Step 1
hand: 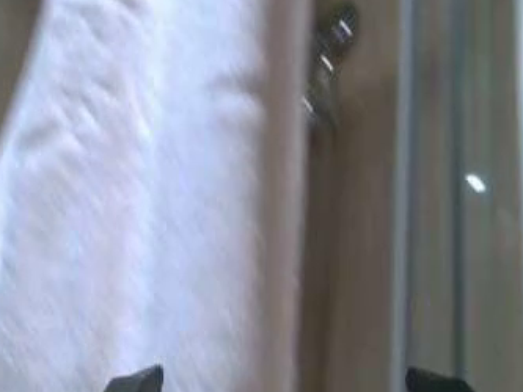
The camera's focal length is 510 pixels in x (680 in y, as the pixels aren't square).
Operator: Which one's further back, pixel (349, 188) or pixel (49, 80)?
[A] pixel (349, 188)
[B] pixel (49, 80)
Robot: [A] pixel (349, 188)
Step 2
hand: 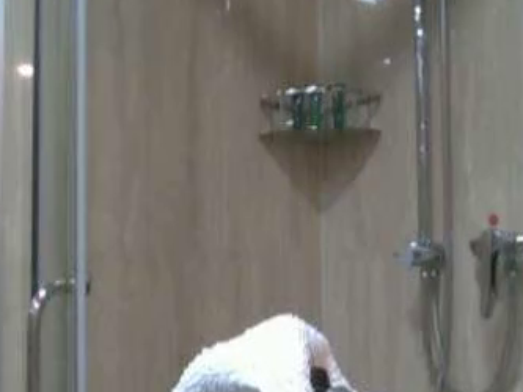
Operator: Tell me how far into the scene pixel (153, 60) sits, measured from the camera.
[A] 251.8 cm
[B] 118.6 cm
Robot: [B] 118.6 cm
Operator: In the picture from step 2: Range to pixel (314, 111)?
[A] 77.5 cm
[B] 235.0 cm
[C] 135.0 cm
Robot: [C] 135.0 cm
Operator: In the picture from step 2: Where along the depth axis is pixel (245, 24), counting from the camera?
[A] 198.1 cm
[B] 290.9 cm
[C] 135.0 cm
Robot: [C] 135.0 cm
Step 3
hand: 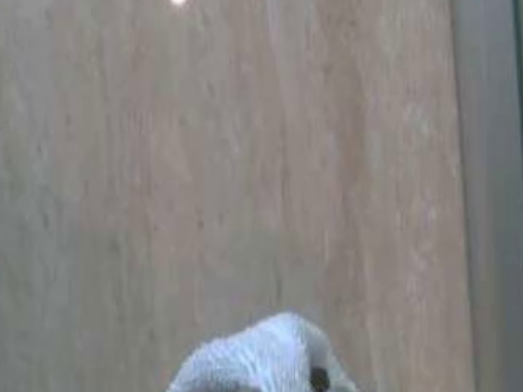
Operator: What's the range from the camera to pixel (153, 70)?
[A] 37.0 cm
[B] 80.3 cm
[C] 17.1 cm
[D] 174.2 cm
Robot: [A] 37.0 cm
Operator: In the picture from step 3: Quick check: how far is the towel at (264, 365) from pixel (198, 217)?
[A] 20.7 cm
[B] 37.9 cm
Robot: [A] 20.7 cm
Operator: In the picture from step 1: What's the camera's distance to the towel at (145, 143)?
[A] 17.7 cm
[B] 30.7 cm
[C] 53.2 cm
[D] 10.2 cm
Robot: [B] 30.7 cm
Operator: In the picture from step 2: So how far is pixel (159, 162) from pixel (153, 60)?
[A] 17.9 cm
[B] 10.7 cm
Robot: [A] 17.9 cm
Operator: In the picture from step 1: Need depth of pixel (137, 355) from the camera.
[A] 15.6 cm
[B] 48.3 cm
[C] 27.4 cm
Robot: [C] 27.4 cm
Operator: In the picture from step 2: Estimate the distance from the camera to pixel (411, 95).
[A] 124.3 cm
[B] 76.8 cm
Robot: [A] 124.3 cm
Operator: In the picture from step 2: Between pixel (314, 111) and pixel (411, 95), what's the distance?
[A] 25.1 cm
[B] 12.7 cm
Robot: [A] 25.1 cm
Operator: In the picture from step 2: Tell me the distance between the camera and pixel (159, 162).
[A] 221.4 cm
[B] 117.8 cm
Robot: [B] 117.8 cm
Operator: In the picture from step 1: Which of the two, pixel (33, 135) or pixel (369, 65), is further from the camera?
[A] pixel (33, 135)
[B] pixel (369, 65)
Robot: [B] pixel (369, 65)
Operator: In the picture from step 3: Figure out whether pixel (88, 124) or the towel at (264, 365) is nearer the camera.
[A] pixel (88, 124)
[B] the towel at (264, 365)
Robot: [B] the towel at (264, 365)
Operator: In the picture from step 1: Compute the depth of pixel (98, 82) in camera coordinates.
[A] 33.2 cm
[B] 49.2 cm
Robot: [A] 33.2 cm
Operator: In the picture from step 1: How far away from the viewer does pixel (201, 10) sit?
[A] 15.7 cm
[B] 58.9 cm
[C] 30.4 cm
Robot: [C] 30.4 cm
